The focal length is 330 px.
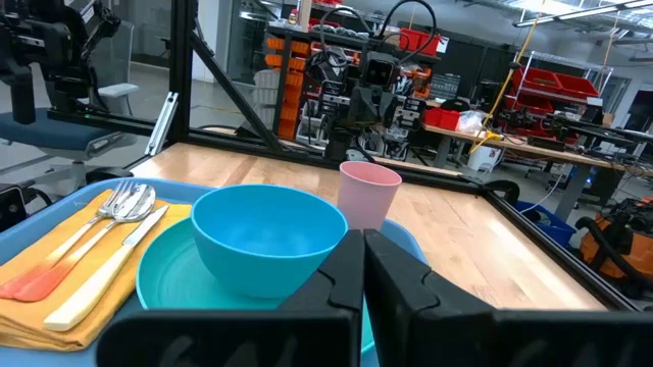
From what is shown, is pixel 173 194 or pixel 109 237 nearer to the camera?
pixel 109 237

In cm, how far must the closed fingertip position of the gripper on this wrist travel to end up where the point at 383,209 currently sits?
31.4

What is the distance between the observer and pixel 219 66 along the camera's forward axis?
702 millimetres

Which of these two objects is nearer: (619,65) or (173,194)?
(173,194)

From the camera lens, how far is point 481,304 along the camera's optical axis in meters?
0.06

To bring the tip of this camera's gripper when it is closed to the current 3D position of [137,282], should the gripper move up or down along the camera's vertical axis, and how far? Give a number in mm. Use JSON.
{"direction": "down", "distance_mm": 63}

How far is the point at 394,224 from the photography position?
49.6cm

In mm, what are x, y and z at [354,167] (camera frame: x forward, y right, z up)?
(452, 36, 24)

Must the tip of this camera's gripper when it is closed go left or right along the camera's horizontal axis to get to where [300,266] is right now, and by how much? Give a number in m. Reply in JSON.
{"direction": "left", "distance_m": 0.033}

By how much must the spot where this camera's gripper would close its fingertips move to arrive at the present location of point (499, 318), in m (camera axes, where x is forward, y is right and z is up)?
(-0.074, 0.008, 0.004)

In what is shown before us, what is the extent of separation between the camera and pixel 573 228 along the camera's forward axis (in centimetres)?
265.9

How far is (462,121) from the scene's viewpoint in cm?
240.2

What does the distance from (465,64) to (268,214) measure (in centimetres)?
475.9

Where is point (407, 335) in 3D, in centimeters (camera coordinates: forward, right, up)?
(6.2, 1.5, -2.9)

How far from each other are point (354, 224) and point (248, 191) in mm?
142

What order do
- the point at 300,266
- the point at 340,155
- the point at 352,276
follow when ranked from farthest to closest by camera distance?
the point at 340,155 → the point at 300,266 → the point at 352,276

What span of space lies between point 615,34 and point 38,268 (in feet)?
19.04

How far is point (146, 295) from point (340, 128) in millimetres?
541

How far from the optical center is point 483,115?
241.7cm

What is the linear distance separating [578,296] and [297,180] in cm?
48.2

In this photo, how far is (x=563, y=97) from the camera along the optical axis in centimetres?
361.4

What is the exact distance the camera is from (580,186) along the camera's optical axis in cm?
277.7

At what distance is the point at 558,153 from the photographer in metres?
2.46

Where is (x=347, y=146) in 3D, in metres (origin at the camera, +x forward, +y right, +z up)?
(0.755, 0.044, 0.088)

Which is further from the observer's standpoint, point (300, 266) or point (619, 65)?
point (619, 65)

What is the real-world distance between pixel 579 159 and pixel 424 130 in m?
1.14

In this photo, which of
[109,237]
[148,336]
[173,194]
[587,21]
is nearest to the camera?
[148,336]
